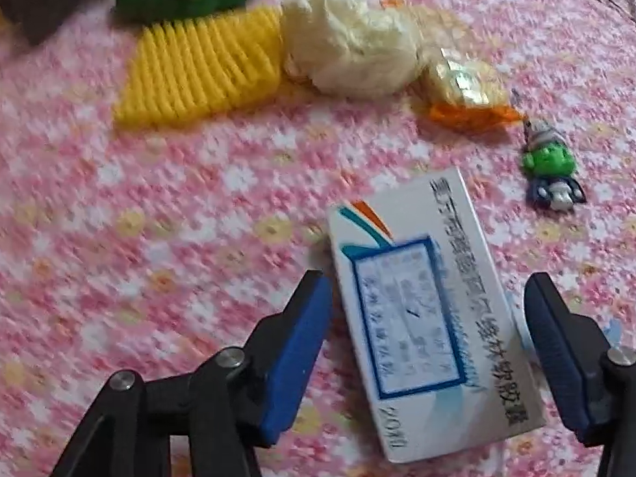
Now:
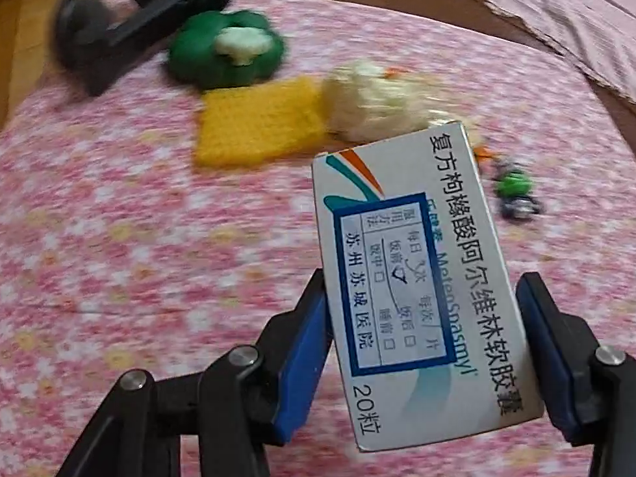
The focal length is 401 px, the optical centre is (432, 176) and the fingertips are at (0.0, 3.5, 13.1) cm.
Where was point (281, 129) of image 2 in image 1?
[222, 75]
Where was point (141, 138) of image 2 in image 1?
[67, 95]
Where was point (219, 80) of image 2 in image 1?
[167, 18]
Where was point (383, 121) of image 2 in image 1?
[366, 62]
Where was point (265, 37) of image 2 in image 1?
out of view
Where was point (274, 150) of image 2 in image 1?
[210, 104]
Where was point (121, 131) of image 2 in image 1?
[50, 88]
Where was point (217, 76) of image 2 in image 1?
[165, 14]
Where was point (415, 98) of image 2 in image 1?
[417, 34]
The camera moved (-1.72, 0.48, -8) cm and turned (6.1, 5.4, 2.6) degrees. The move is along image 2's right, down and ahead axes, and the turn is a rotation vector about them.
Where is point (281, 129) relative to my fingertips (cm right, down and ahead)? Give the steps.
Match in image 1: (222, 75)
Lens distortion: too large to triangulate
Depth ≈ 23.1 cm
Right of the camera ≈ -9.3 cm
Down from the camera ≈ -2.9 cm
From the fingertips = (right, down, depth) − fingertips = (-9.3, -2.9, 23.1) − (0.0, 3.5, 13.1) = (-9.3, -6.4, 10.0) cm
Between the fingers? no
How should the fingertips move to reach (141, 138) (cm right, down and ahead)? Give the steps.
Match in image 1: (67, 95)
Lens distortion: too large to triangulate
Depth ≈ 20.2 cm
Right of the camera ≈ -18.3 cm
Down from the camera ≈ -2.4 cm
From the fingertips = (right, down, depth) − fingertips = (-18.3, -2.4, 20.2) − (0.0, 3.5, 13.1) = (-18.3, -5.9, 7.1) cm
Between the fingers? no
